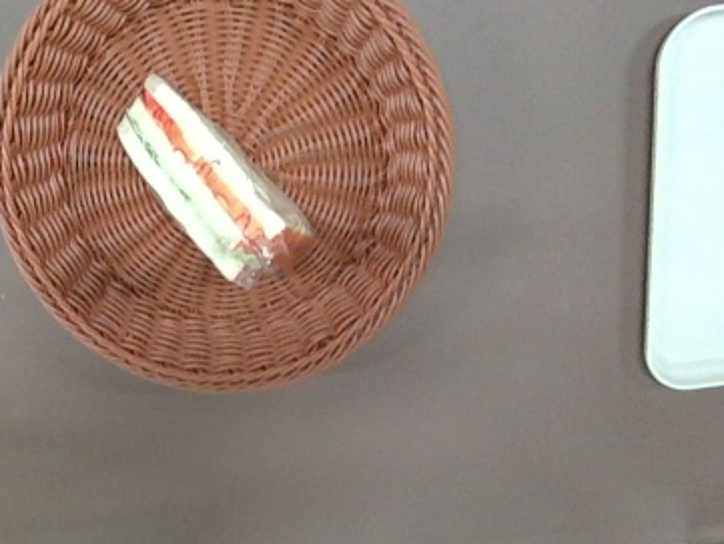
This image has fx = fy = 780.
Q1. Would turning the camera left reduce the error in centring the basket located at (63, 259)?
A1. yes

Q2. Which one would be too big for the other's tight-fitting case, the sandwich or the basket located at (63, 259)?
A2. the basket

Q3. If you push the basket located at (63, 259) toward the centre of the photo, on which side of it are you, left or right?
A3. left

